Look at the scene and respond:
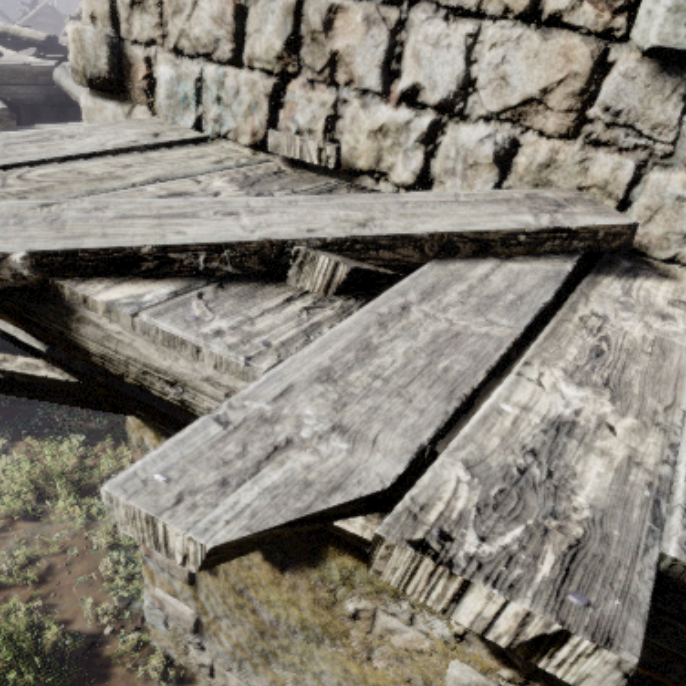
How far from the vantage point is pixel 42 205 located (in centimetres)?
218

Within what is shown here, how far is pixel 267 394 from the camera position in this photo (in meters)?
1.44

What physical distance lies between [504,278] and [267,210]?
36.6 inches

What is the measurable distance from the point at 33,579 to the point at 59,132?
23.5ft

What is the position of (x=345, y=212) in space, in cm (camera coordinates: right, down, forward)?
(1, -49, 237)

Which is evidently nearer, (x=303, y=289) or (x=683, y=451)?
(x=683, y=451)

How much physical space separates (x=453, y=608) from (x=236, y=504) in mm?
451

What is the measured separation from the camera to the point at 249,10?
3502 millimetres

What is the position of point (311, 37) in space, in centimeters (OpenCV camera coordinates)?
(-17, -159, 336)

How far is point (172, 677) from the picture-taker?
22.4 ft

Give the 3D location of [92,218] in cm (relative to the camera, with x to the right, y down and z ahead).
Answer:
(-87, -41, 211)

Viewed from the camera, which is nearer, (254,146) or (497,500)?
(497,500)

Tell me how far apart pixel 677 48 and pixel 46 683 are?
8266 millimetres

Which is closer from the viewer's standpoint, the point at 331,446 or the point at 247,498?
the point at 247,498

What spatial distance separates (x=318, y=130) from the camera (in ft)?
11.5

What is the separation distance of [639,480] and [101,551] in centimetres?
901

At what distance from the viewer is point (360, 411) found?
1403mm

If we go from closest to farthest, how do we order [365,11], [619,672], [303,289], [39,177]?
[619,672] < [303,289] < [39,177] < [365,11]

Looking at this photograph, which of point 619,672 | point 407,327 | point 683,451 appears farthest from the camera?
point 407,327

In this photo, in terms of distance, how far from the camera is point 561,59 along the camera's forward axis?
2.77 m

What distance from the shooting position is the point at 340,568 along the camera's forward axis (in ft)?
15.6

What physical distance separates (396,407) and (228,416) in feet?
1.33

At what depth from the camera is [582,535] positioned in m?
1.10
